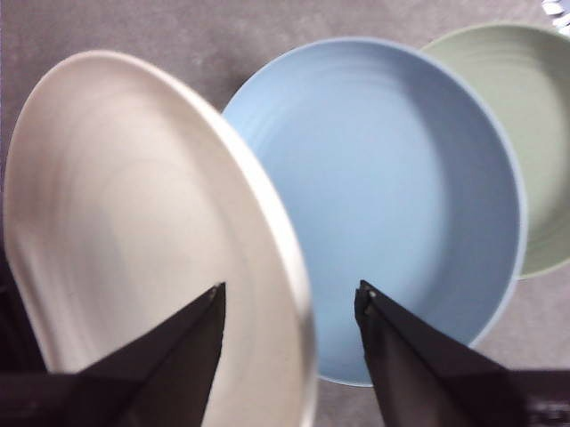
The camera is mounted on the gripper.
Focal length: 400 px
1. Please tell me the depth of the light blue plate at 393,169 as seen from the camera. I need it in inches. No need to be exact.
9 inches.
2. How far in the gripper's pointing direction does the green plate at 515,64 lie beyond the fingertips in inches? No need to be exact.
9 inches.
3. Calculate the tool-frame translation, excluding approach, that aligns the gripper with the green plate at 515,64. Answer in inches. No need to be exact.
7 inches right and 3 inches up.
